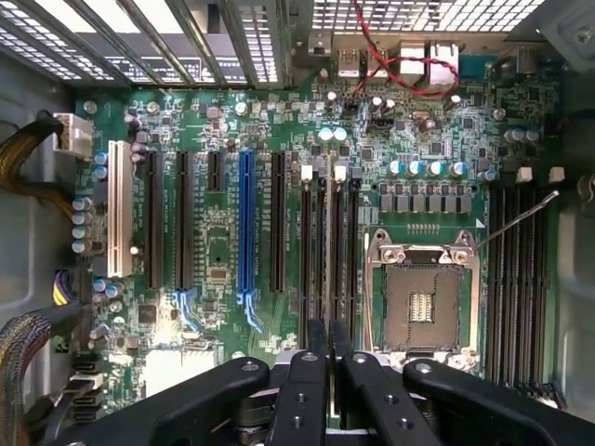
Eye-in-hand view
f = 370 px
1. dist the spot at x=368, y=194 to the spot at x=228, y=313 (centimetres)? Leave out the unit.
12.1
2. What is the distance between the camera and the square silver processor socket (centimetres)? Leave out the unit. Answer "null" if you can't see it.
24.0
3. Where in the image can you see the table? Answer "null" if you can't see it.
null
